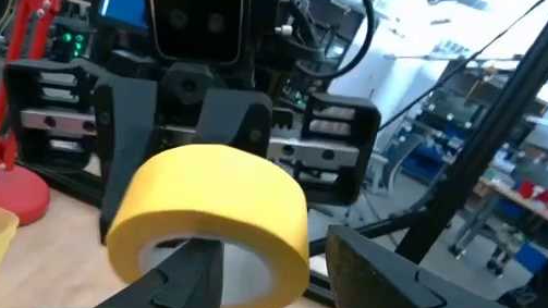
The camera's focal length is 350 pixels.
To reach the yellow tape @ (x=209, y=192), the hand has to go left.
